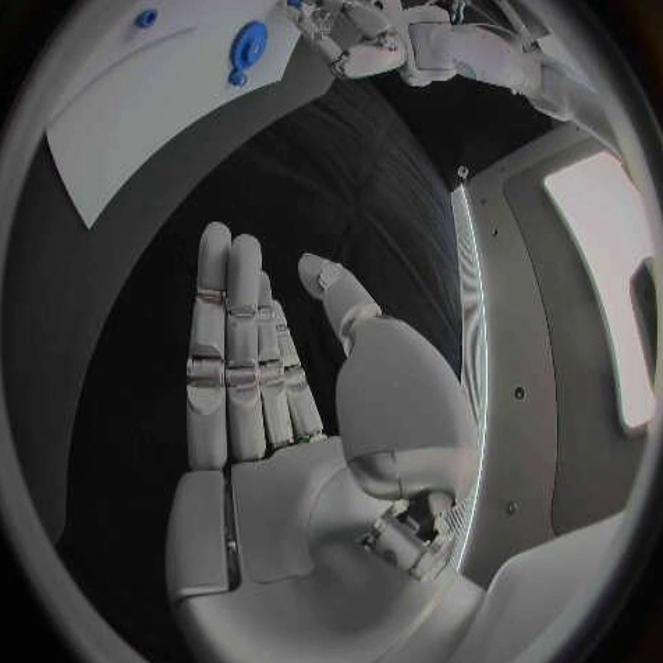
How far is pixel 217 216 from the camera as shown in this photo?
27.0 cm

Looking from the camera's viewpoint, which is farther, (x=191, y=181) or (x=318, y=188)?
(x=318, y=188)

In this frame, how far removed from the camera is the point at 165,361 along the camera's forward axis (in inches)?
7.94

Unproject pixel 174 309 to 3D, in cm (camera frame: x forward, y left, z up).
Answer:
(21.8, 23.3, 2.6)

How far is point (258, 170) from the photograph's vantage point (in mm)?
322

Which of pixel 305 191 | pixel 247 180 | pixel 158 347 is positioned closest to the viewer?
pixel 158 347

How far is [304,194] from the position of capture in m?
0.375

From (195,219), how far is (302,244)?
20.7 cm

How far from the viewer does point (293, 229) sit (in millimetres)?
349

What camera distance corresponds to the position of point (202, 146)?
0.195 m

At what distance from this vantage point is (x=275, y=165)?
34.5cm

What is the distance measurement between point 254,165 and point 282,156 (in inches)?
3.04

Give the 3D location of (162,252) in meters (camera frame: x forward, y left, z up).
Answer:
(0.212, 0.267, 0.101)

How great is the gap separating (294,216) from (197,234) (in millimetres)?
193

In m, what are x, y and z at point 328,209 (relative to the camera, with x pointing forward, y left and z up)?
(0.403, 0.007, 0.229)

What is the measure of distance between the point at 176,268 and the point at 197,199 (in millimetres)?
113

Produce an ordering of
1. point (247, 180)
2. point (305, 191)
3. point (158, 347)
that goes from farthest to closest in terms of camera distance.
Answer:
1. point (305, 191)
2. point (247, 180)
3. point (158, 347)

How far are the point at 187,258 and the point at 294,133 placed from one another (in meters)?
0.389

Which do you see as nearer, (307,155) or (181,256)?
(181,256)

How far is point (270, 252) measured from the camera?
0.318 m

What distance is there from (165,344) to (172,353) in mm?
15

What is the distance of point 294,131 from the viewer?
1.272ft

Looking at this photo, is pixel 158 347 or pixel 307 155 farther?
pixel 307 155
